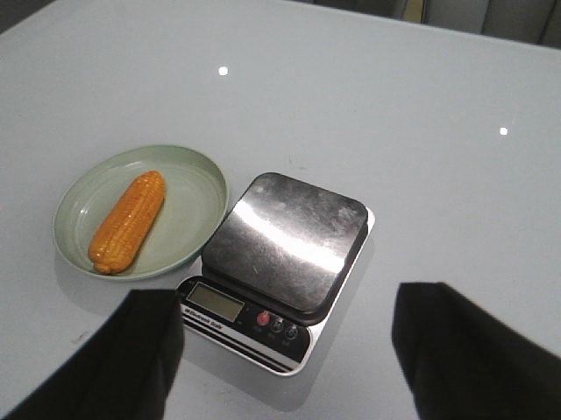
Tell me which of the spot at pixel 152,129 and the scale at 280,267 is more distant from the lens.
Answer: Looks like the spot at pixel 152,129.
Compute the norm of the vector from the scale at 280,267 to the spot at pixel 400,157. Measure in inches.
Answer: I get 9.5 in.
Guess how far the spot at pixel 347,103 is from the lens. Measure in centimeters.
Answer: Around 63.5 cm.
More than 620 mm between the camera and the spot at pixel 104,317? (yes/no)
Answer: No
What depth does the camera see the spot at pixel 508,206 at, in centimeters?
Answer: It's about 49.2 cm away.
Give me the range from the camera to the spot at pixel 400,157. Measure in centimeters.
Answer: It's roughly 55.4 cm from the lens.
